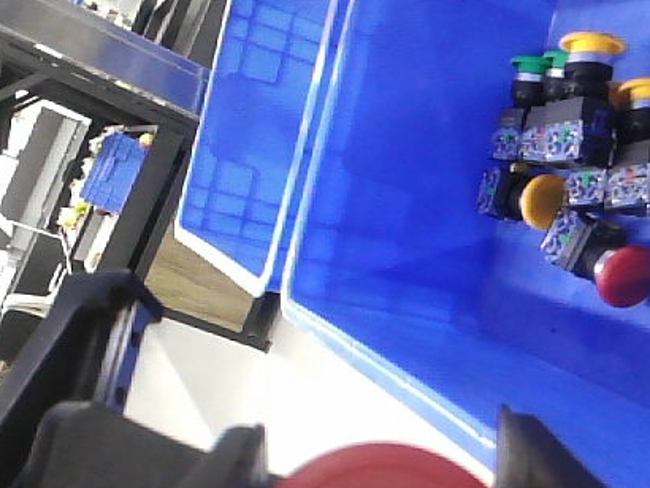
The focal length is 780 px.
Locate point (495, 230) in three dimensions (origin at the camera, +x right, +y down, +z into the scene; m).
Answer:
(0.132, -0.010, 0.600)

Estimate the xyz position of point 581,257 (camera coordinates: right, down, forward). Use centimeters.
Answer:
(15.7, 0.8, 47.1)

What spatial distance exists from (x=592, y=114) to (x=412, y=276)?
7.30 inches

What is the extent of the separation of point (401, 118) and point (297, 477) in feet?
1.592

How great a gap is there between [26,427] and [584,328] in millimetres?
397

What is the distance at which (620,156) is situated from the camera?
1.514ft

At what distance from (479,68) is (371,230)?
14.6 cm

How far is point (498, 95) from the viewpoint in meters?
0.590

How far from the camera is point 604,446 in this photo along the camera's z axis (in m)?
0.345

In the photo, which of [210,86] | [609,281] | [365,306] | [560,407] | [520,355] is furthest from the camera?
[210,86]

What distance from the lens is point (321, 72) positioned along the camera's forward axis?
1.939 ft

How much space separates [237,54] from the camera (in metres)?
0.964

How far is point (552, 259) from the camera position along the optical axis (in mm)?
495

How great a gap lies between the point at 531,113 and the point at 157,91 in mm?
567

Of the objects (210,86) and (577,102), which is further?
(210,86)

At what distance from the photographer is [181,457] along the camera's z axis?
0.496 feet

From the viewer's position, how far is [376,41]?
55.2 cm

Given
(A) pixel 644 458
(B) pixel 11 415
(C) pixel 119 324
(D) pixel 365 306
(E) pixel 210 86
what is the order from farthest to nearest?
(E) pixel 210 86 > (D) pixel 365 306 > (A) pixel 644 458 > (C) pixel 119 324 > (B) pixel 11 415

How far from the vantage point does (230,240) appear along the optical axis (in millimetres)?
978

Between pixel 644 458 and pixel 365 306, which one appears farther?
pixel 365 306

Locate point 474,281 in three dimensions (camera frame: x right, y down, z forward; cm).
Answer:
(11.7, 2.9, 60.2)

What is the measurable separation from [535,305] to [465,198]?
0.329 feet
